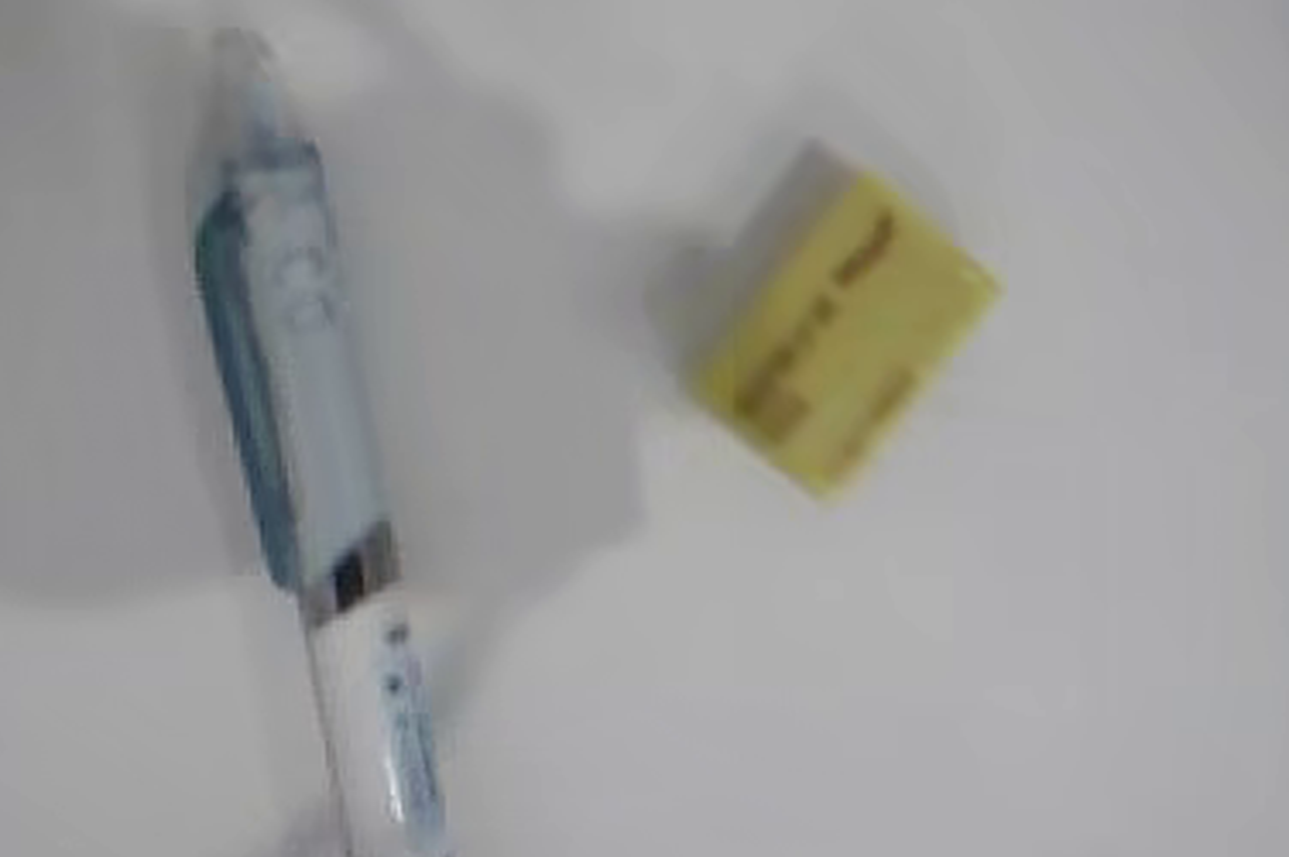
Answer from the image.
**How broad is the eraser near (872, 296)?**
2.1 centimeters

**Measure the eraser near (872, 296) for me, longest side.**
3.0 centimeters

**Quick one: depth of the eraser near (872, 296)?**
18.2 centimeters

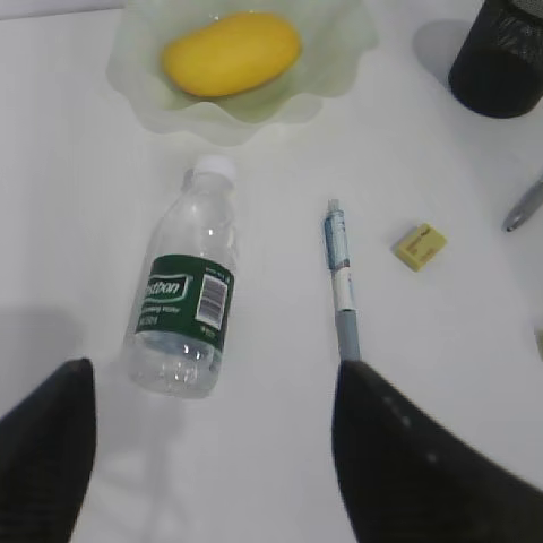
**How broad is the bottle near (173, 351)?**
5.5 centimeters

**Measure the bottle near (173, 351) for me, longest side.**
17.3 centimeters

**Quick one: depth of the bottle near (173, 351)?**
33.5 centimeters

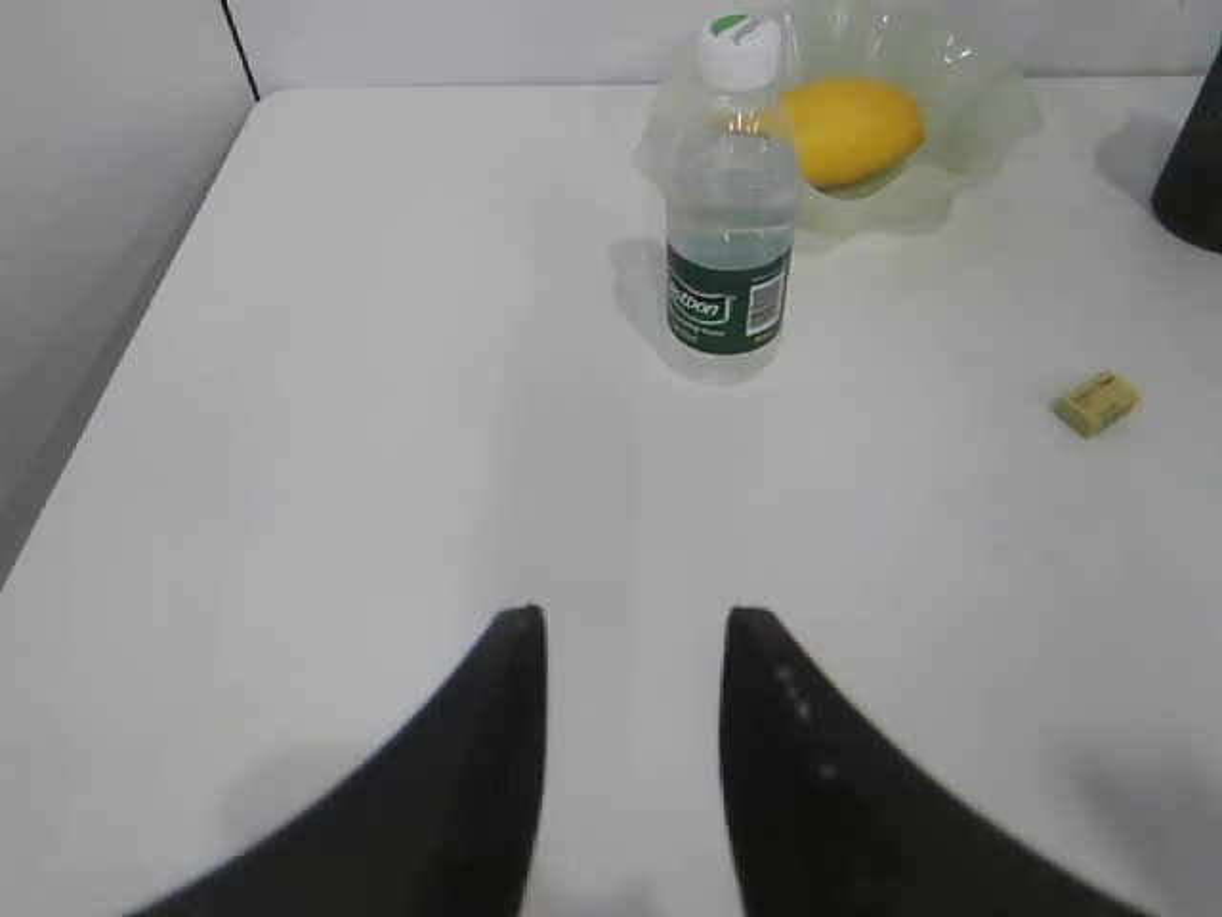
**How broad is the yellow eraser?**
2.4 centimeters

**Measure the yellow eraser for me, longest side.**
3.6 centimeters

**Quick one: depth of the bottle near (732, 186)?**
39.1 centimeters

